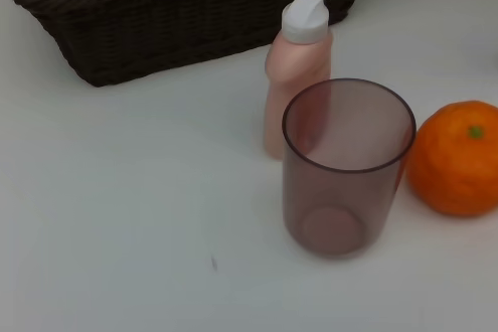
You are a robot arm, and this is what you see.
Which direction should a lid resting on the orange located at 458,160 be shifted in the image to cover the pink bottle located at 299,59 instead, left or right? left
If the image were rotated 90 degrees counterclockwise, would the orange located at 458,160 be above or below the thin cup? above
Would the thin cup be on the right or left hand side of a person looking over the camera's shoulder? right
